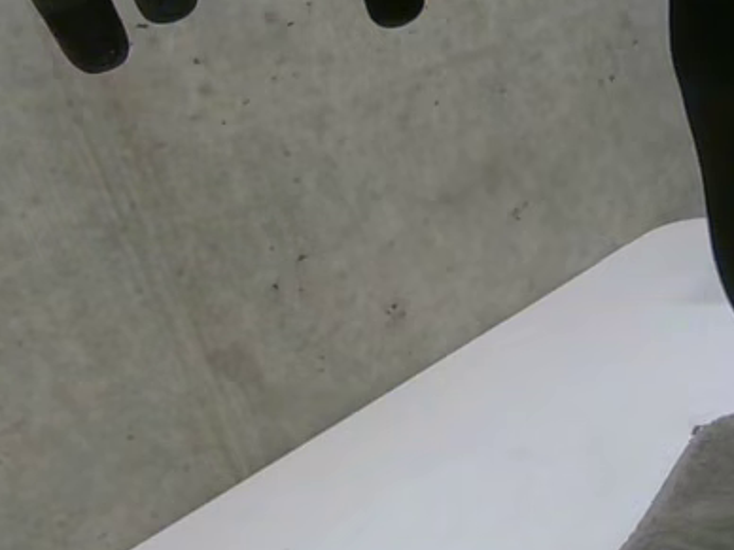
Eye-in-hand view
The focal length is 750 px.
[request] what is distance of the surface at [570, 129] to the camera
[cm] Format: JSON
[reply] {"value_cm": 90.6}
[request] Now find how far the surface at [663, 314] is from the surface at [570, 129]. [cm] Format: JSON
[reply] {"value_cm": 30.5}
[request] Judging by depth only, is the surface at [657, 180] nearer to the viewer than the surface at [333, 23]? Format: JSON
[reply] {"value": false}
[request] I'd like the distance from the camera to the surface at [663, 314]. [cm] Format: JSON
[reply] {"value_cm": 69.4}
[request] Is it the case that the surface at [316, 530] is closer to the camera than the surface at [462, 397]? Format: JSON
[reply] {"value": true}
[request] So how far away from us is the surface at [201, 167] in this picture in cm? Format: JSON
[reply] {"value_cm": 67.0}
